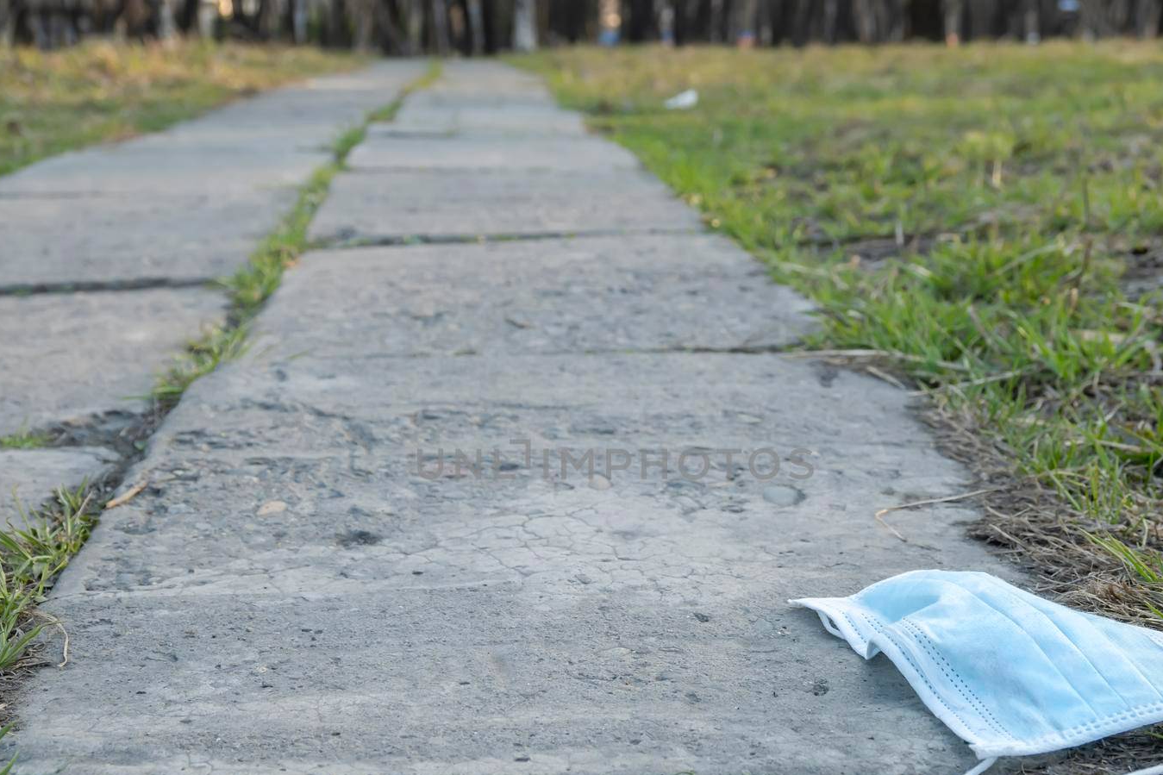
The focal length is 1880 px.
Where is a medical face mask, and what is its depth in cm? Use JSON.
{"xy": [1026, 671], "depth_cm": 73.2}
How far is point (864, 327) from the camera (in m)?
1.15
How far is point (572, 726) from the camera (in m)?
0.71
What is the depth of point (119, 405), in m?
1.04
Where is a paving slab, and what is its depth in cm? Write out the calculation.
Location: (501, 585)
Edge pixels: (59, 613), (977, 551)
Apparent size = sqrt((977 - 59)^2 + (613 - 551)^2) = 920 px
True size ≈ 39.7 cm
Depth = focal length * true size / apparent size = 1880 * 39.7 / 920 = 81.1 cm
